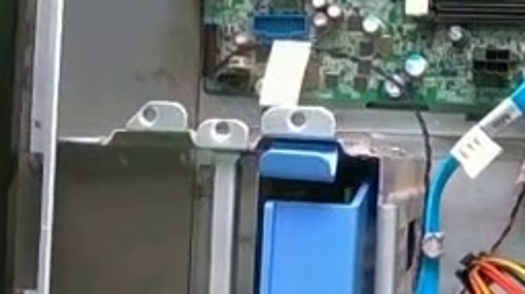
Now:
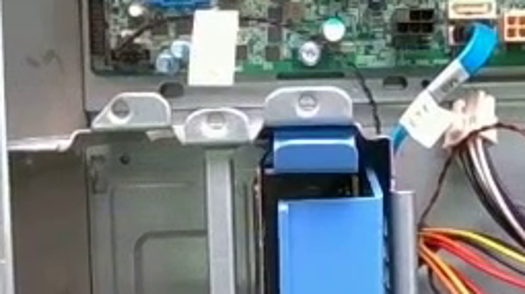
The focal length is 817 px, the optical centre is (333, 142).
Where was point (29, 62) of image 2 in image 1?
[135, 77]
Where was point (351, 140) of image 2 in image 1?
[332, 154]
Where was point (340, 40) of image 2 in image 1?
[422, 74]
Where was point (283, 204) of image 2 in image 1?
[268, 203]
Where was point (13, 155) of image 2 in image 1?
[65, 144]
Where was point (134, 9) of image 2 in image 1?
[241, 38]
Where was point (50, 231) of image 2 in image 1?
[144, 223]
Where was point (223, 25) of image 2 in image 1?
[295, 54]
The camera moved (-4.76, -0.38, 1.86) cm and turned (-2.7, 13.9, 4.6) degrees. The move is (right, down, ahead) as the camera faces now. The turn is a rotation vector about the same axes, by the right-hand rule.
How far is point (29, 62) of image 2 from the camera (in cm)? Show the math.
Same point in image 1: (135, 77)
Lens distortion: small
With the camera's turn undone = (135, 77) rotated by (2.7, -13.9, -4.6) degrees = (-101, 56)
Shift in x = -101 - 29 = -130 px
Pixels from centre = -101 - 333 = -434 px
Depth = (focal length · move right - pixels from centre · move ahead) / shift = (817 · (-4.76) - (-434) · 1.86) / (-130) = (-3888.92 - (-807.24)) / (-130) = -3081.68 / (-130) = 23.7 cm
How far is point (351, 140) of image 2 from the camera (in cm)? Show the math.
Same point in image 1: (332, 154)
Lens distortion: small
With the camera's turn undone = (332, 154) rotated by (2.7, -13.9, -4.6) degrees = (129, 123)
Shift in x = 129 - 351 = -222 px
Pixels from centre = 129 - 333 = -204 px
Depth = (focal length · move right - pixels from centre · move ahead) / shift = (817 · (-4.76) - (-204) · 1.86) / (-222) = (-3888.92 - (-379.44)) / (-222) = -3509.48 / (-222) = 15.8 cm
